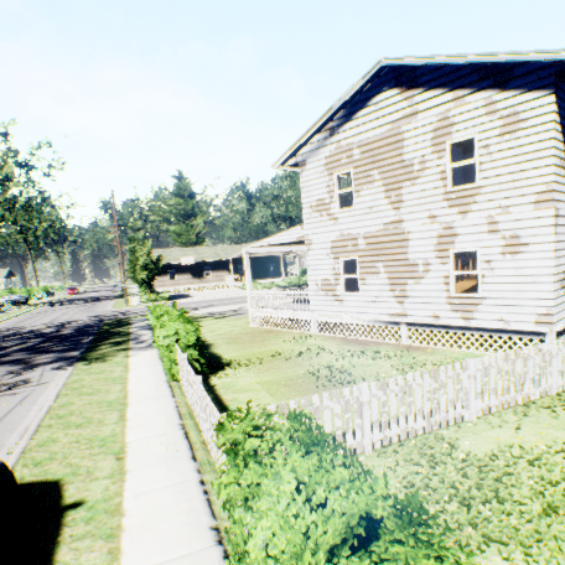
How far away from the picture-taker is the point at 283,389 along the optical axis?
10898 millimetres

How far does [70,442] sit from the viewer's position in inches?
334

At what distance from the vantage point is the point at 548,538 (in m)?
4.28

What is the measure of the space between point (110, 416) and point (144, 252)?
120 feet

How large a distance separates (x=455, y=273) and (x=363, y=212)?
177 inches

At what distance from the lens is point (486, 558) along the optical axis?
13.5ft

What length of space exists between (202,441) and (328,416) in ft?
9.57

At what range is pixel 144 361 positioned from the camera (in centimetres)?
1576

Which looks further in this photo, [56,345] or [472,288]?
[56,345]

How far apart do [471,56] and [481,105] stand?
1382mm

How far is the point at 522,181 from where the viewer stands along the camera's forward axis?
1130 cm

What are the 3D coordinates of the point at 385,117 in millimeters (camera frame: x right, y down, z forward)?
(3827, -5980, 14676)

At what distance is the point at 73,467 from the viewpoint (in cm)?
732

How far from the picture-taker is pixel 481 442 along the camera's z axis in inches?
266

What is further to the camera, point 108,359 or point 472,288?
point 108,359

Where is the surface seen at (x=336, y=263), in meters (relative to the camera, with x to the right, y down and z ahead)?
(2.40, -0.79, 17.17)

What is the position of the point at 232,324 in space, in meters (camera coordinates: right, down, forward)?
(-2.97, 2.60, 24.34)

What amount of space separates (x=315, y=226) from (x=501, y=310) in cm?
872

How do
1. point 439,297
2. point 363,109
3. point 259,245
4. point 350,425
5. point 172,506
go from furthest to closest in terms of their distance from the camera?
point 259,245
point 363,109
point 439,297
point 350,425
point 172,506

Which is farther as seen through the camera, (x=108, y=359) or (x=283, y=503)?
(x=108, y=359)

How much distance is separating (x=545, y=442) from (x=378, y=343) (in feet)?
29.4

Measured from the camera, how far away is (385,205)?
14984mm

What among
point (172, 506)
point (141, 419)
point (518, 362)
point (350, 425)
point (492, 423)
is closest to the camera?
point (172, 506)
